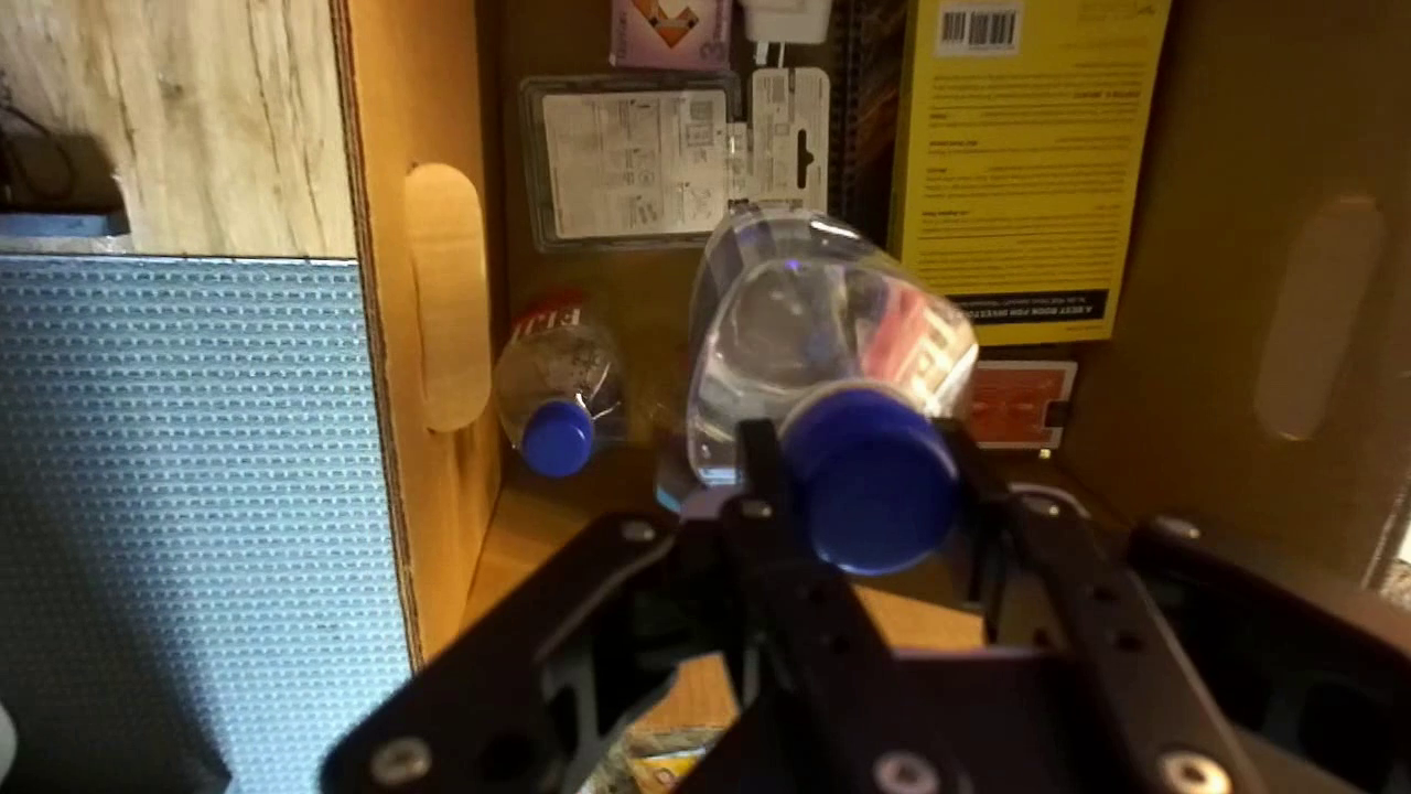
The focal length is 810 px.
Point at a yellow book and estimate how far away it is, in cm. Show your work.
Location: (1031, 73)
Endpoints: (897, 157), (1138, 177)
Apparent span = sqrt((1138 - 897)**2 + (177 - 157)**2) = 242 px
Physical span ~ 13.9 cm
Distance = focal length * physical span / apparent span = 810 * 13.9 / 242 = 46.5 cm
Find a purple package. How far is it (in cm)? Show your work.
Location: (692, 40)
Endpoints: (612, 35), (729, 35)
Apparent span = 729 - 612 = 117 px
Physical span ~ 5.7 cm
Distance = focal length * physical span / apparent span = 810 * 5.7 / 117 = 39.5 cm
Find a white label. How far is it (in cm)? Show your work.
Location: (639, 139)
Endpoints: (549, 167), (725, 160)
Apparent span = sqrt((725 - 549)**2 + (167 - 160)**2) = 176 px
Physical span ~ 9.6 cm
Distance = focal length * physical span / apparent span = 810 * 9.6 / 176 = 44.2 cm
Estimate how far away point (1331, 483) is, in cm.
34.0
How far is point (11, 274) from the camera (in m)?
1.085
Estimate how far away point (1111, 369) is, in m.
0.492
